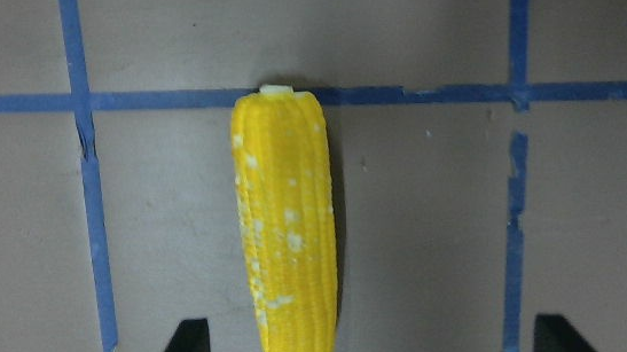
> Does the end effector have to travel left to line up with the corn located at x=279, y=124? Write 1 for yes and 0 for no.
1
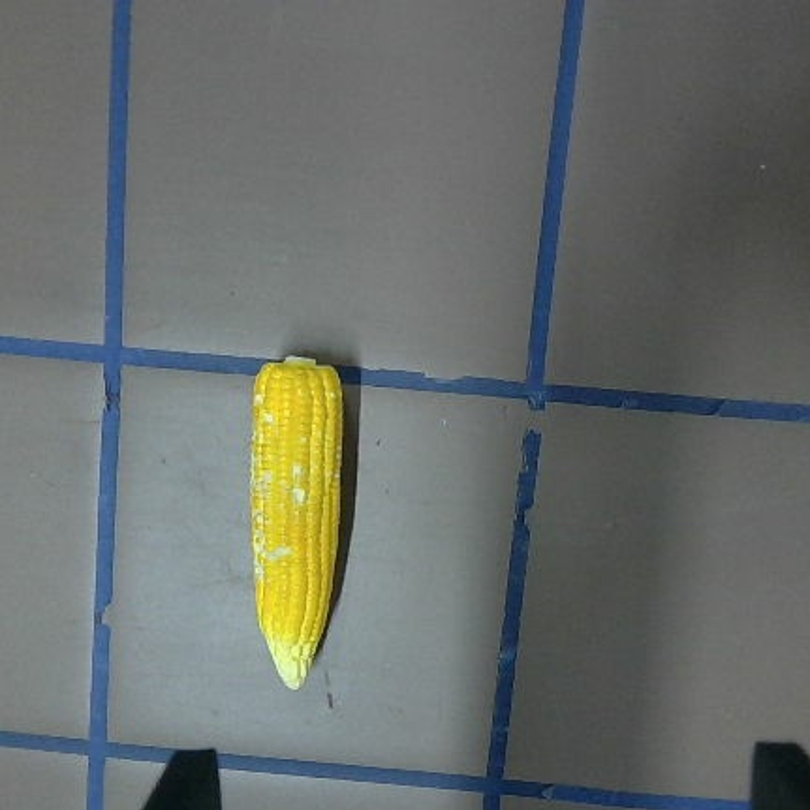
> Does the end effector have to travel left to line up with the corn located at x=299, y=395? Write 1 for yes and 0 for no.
1
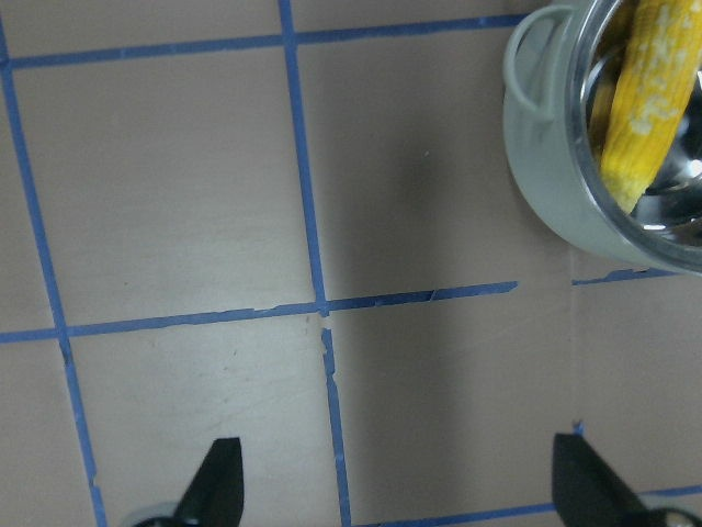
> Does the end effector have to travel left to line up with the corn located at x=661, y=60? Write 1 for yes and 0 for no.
0
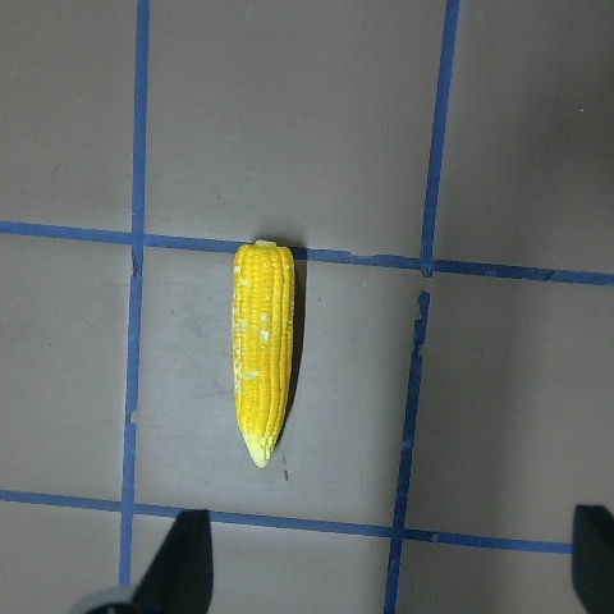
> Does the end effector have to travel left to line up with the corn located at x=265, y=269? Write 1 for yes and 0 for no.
1
